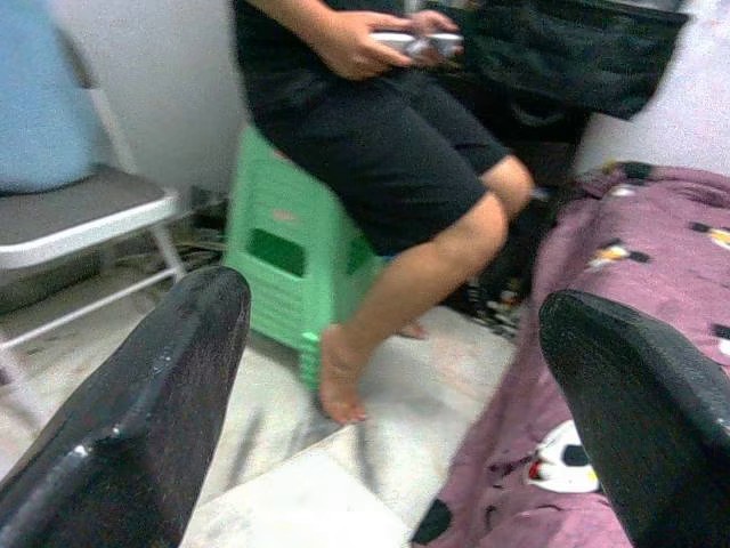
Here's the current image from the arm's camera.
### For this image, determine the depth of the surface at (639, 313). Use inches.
about 3.2 inches

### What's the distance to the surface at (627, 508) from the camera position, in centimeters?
about 7.5 centimeters

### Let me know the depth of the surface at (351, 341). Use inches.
about 34.1 inches

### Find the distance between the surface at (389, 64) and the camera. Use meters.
about 0.701 meters

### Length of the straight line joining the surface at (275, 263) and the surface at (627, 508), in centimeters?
about 96.5 centimeters

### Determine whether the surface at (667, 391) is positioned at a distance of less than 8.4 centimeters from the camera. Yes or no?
yes

